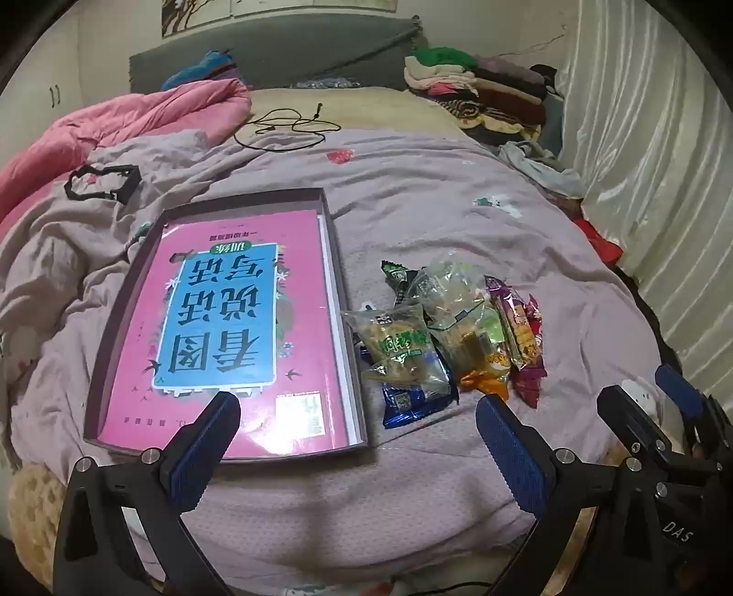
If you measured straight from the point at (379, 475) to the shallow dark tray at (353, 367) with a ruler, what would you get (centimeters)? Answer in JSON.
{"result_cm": 8}
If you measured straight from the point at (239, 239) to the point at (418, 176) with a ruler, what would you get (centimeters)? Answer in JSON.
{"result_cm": 31}
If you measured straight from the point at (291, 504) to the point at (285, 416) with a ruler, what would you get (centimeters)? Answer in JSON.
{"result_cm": 7}
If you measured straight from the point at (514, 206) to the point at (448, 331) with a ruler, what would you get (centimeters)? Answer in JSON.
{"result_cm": 35}
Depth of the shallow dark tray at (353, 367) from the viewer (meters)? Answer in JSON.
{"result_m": 0.20}
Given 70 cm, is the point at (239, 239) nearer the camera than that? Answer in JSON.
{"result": true}
